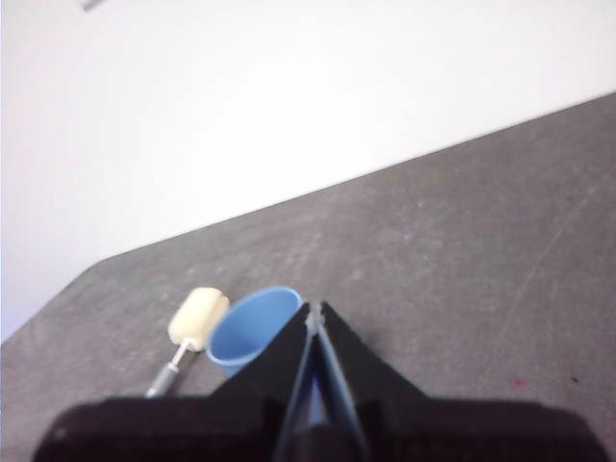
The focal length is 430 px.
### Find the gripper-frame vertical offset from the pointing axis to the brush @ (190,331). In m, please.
down by 0.228

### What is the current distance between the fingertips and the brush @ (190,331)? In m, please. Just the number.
0.423

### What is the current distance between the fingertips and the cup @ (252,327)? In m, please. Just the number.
0.249

